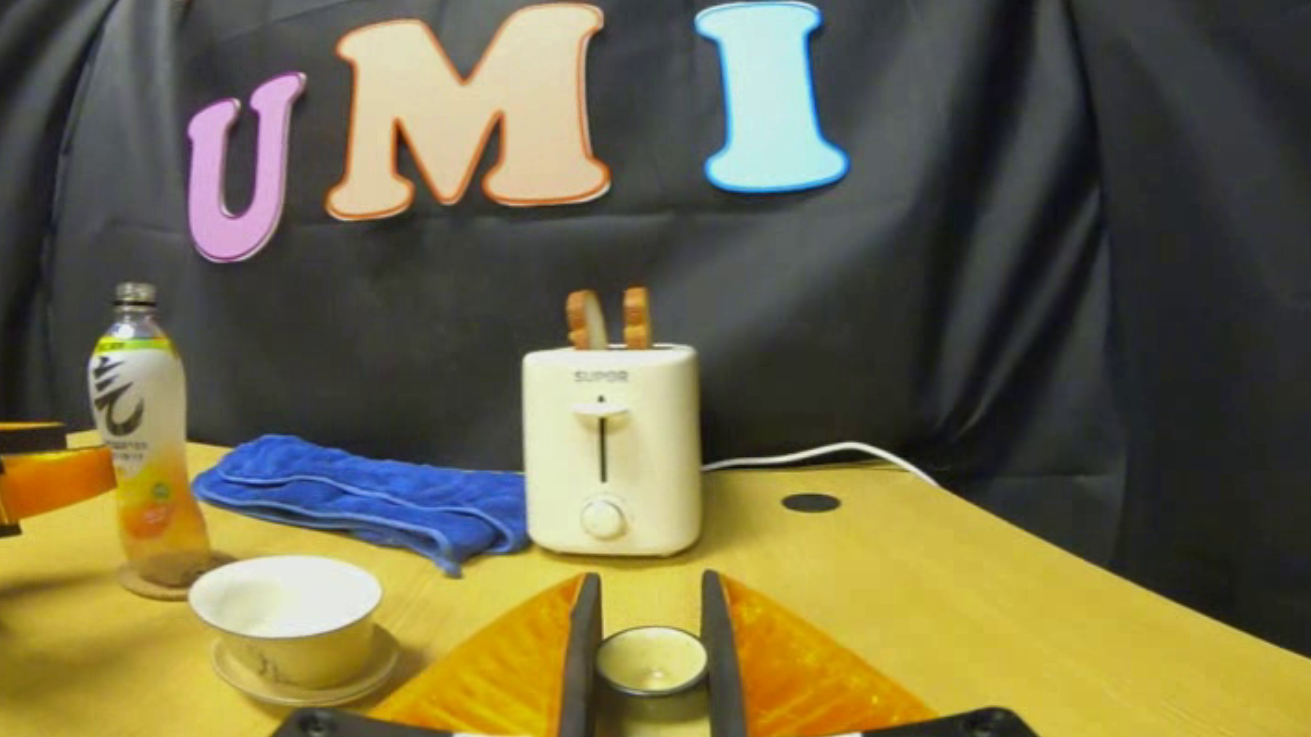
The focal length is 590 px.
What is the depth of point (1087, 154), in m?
0.563
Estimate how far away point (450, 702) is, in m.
0.080
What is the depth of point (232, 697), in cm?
17.5
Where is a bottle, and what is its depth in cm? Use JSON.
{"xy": [160, 458], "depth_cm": 25.8}
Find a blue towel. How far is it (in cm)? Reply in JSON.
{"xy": [447, 513], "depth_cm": 43.7}
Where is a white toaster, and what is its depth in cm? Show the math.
Pixel: (611, 397)
Edge pixels: (525, 455), (699, 449)
Apparent size = √((699 - 525)² + (455 - 449)²) = 174 px
Physical size ≈ 13.0 cm
Distance = focal length × physical size / apparent size = 590 × 13.0 / 174 = 44.1 cm
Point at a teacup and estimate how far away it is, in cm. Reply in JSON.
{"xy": [282, 606], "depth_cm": 21.4}
